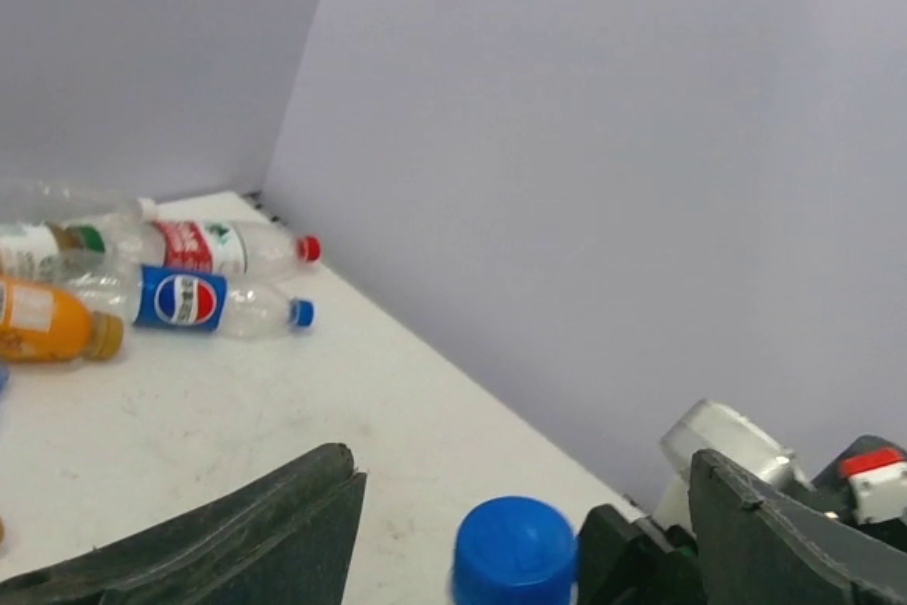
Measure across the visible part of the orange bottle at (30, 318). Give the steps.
Actual span ≈ 6.2 cm
Opposite edges: (23, 361), (36, 285)
Span in pixels = √((36 - 23)² + (361 - 285)²) = 77 px
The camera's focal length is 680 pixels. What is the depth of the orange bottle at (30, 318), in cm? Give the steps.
Distance from the camera = focal length · actual span / span in pixels = 680 · 6.2 / 77 = 54.8 cm
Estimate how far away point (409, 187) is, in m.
0.840
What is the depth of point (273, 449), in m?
0.617
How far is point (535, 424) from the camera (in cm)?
89.7
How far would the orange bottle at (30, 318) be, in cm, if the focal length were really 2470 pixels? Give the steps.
Distance from the camera = focal length · actual span / span in pixels = 2470 · 6.2 / 77 = 198.9 cm
